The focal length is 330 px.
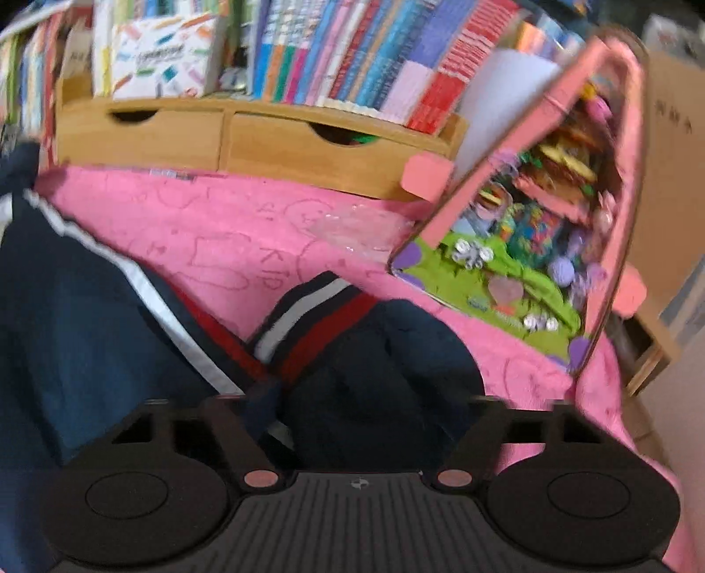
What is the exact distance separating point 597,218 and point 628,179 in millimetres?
36

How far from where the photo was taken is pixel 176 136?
0.880 feet

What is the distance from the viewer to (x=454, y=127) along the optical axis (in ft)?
1.009

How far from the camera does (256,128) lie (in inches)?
10.98

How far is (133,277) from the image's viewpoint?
0.536 feet

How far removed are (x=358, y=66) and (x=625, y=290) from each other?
1.079 feet

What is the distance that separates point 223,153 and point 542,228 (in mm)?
296

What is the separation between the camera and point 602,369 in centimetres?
22.2

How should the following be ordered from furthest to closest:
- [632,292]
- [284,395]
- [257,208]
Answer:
[257,208]
[632,292]
[284,395]

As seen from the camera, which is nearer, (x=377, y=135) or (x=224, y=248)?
(x=224, y=248)

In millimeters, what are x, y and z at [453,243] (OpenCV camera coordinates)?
(65, -42, 221)

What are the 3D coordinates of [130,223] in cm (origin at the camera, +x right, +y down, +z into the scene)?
(-18.4, -6.5, 21.4)

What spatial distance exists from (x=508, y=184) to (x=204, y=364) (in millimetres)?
204

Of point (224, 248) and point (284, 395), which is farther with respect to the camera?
point (224, 248)

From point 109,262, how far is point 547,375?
30.9cm

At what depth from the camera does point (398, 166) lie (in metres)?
0.321

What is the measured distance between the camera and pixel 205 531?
0.128ft

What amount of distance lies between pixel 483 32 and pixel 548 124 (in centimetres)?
22.3

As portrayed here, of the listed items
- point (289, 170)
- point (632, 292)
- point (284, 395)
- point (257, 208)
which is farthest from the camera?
point (289, 170)

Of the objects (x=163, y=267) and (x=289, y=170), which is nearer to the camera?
(x=163, y=267)

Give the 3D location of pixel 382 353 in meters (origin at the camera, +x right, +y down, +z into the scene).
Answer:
(0.010, 0.021, 0.140)

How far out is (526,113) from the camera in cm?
15.3

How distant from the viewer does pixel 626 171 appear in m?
0.134
